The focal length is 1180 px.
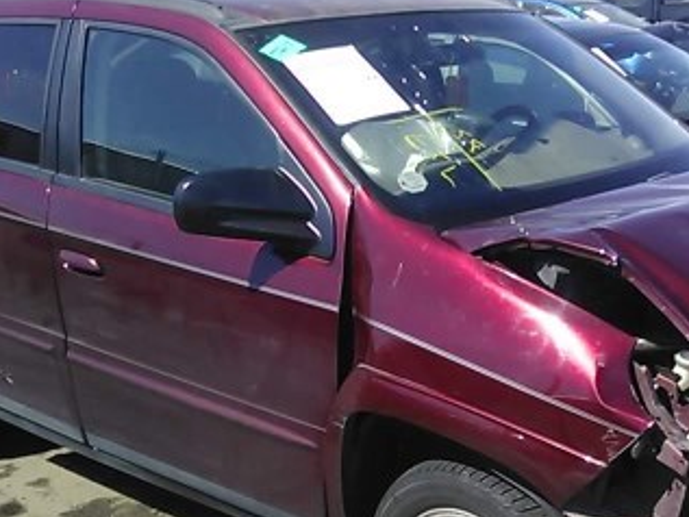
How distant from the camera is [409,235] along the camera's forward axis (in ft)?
10.0

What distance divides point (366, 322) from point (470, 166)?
61 cm

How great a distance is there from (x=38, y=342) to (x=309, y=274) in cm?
138

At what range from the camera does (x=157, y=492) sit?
15.5 ft

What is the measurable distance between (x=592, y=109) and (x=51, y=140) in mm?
1795

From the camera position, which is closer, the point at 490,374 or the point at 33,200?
the point at 490,374

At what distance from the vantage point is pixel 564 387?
2660 mm

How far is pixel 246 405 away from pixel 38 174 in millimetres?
1196

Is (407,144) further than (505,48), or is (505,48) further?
(505,48)

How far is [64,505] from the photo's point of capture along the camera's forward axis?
15.3 ft

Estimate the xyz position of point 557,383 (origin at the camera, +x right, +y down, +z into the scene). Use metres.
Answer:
(0.49, 0.29, 2.67)

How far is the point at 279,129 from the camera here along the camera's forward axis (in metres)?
3.36

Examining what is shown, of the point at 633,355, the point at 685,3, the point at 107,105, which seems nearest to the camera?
the point at 633,355

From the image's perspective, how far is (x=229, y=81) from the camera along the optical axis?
3.51 m

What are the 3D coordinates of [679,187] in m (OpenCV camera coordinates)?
(0.99, -0.21, 3.42)

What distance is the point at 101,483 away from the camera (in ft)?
15.9

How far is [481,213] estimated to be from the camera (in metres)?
3.20

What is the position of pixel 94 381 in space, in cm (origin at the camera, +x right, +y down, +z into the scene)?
(-81, 41, 397)

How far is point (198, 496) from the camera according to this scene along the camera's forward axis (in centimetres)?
375

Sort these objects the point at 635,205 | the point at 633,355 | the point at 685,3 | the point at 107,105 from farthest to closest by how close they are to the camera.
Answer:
1. the point at 685,3
2. the point at 107,105
3. the point at 635,205
4. the point at 633,355

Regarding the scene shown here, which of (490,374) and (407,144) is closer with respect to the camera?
(490,374)

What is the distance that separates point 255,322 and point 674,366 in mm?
1206

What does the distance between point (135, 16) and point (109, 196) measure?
0.58 m
